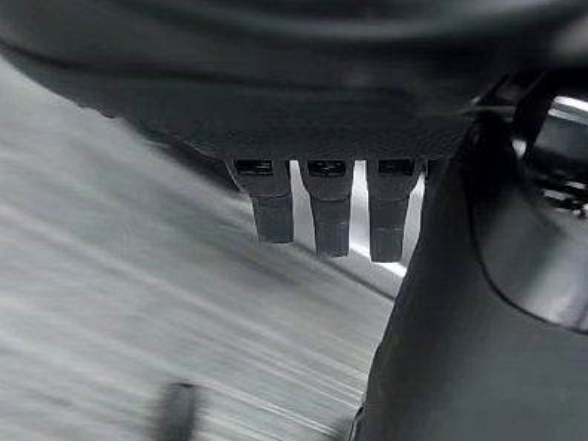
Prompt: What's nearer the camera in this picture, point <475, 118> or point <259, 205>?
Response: point <475, 118>

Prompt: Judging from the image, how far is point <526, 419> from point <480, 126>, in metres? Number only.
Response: 0.047

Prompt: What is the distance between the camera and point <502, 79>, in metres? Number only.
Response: 0.059

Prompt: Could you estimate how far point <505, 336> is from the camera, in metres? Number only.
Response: 0.061

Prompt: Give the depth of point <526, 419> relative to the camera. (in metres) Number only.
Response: 0.065

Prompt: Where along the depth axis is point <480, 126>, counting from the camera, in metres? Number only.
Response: 0.064

